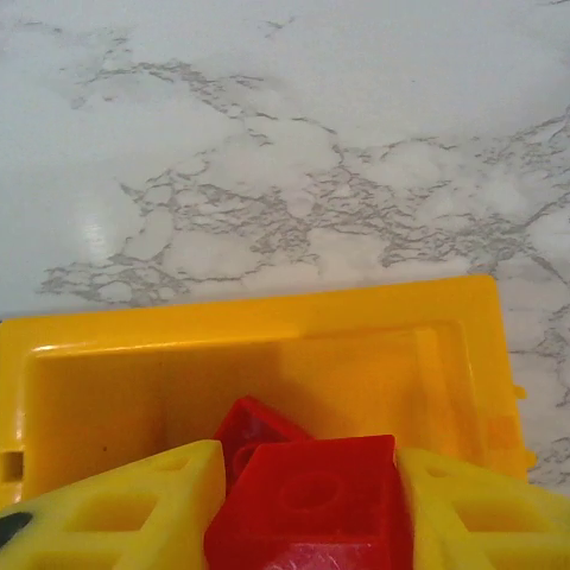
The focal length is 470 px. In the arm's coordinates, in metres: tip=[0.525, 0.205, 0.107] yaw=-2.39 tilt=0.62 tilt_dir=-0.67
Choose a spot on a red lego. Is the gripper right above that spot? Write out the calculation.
Red lego: pixel (318, 487)
Spot straight below the gripper: (309, 469)
Error right in the picture ≈ 0.003 m
Error up in the picture ≈ -0.001 m
Picture right, in the arm's axes = (cos(yaw), sin(yaw)) = (cos(-2.39), sin(-2.39)) = (-0.731, -0.683)
Picture up, in the arm's axes = (-sin(yaw), cos(yaw)) = (0.683, -0.731)
Move = error right × picture right + error up × picture up = 0.003 × (-0.731, -0.683) + (-0.001) × (0.683, -0.731) = (-0.003, -0.001) m
Target = tip + move = (0.525, 0.205) + (-0.003, -0.001) = (0.522, 0.204) m
Distance to move = √((-0.003)² + (-0.001)²) = 0.003 m
Lined up (within 0.02 m)? 0.003 < 0.02, so yes
